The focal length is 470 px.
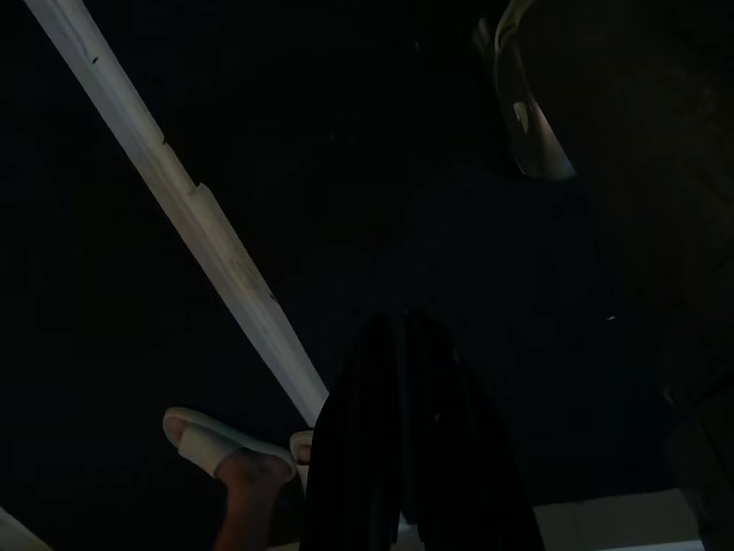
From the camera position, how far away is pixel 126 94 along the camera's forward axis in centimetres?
54.8

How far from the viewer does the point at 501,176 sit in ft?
1.815

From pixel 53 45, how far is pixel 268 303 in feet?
1.322

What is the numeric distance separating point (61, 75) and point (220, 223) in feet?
0.801

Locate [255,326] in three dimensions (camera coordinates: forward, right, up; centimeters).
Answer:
(71.5, -17.7, -8.1)

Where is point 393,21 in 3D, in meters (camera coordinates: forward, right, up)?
(0.485, 0.024, 0.263)

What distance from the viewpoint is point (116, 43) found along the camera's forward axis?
51.8 centimetres

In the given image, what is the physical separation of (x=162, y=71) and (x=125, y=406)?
0.598 m

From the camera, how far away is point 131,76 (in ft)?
1.756

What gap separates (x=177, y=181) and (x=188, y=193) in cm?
2.0

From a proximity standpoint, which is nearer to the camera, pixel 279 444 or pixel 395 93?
pixel 395 93

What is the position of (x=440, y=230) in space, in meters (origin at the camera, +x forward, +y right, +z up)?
(0.607, 0.091, 0.056)

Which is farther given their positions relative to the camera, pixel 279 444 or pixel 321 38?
pixel 279 444

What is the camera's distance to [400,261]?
64.2 cm

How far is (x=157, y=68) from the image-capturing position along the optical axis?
20.72 inches

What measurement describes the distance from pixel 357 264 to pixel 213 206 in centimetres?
20.7

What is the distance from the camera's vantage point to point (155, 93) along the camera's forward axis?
0.541 metres

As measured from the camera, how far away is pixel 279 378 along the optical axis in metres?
0.766

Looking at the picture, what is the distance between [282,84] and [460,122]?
20.5 cm

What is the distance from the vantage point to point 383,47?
0.498 m
